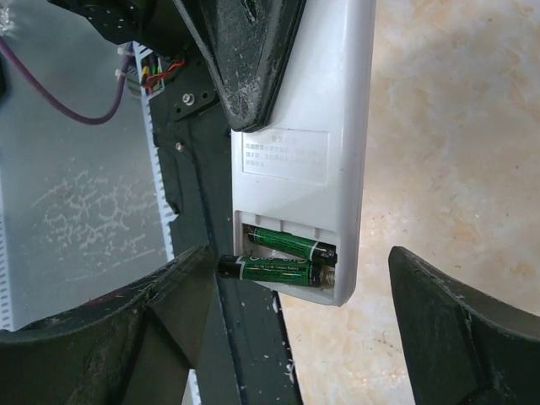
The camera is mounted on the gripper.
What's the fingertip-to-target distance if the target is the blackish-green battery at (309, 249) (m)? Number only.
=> 0.013
